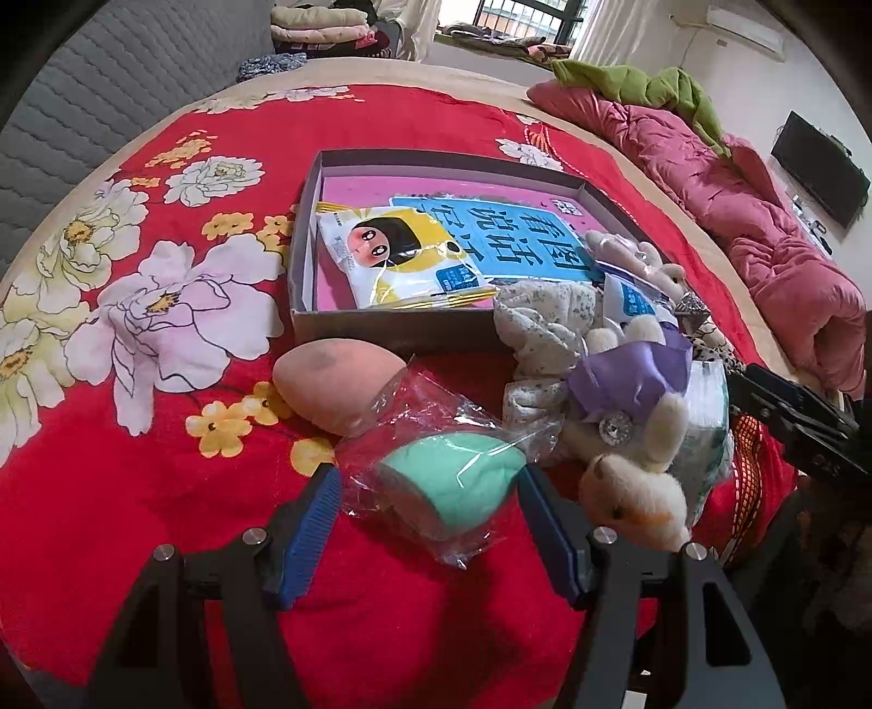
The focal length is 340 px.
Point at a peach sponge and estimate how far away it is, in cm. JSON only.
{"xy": [335, 382], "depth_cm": 11.8}
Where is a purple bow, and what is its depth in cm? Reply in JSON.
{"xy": [627, 374], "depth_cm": 11.6}
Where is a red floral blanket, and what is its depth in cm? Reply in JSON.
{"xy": [164, 306], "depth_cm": 13.5}
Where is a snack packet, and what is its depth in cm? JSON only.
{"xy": [398, 257], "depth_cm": 17.0}
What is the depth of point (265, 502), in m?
0.110
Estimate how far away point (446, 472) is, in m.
0.105
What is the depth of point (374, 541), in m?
0.116
